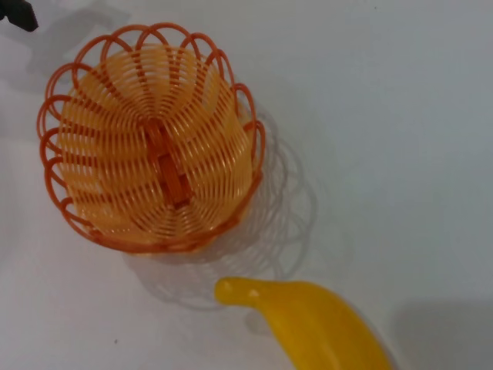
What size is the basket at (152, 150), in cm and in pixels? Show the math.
Actual size ≈ 13.6 cm
Edge pixels: (40, 144), (264, 133)
Apparent size = √((264 − 40)² + (144 − 133)²) = 224 px
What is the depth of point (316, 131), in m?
0.302
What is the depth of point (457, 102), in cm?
29.3
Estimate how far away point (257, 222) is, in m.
0.272
